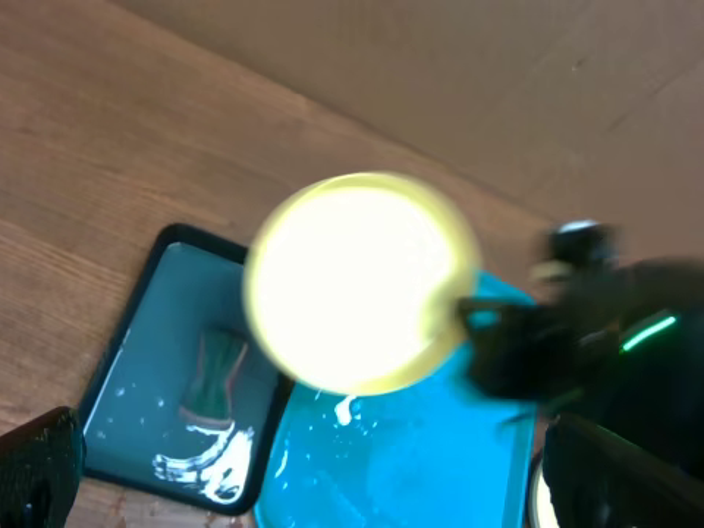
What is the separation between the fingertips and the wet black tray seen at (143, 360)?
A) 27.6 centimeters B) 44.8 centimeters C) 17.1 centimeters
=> B)
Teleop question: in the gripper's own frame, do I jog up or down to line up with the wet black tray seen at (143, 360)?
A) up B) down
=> B)
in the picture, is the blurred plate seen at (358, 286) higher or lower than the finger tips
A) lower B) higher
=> B)
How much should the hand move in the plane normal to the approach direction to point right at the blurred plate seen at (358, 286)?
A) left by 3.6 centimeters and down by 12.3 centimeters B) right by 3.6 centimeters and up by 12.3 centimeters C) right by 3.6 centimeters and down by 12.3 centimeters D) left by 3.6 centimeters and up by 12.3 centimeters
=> C)
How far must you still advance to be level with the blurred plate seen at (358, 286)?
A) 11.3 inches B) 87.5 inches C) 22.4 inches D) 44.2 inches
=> A)
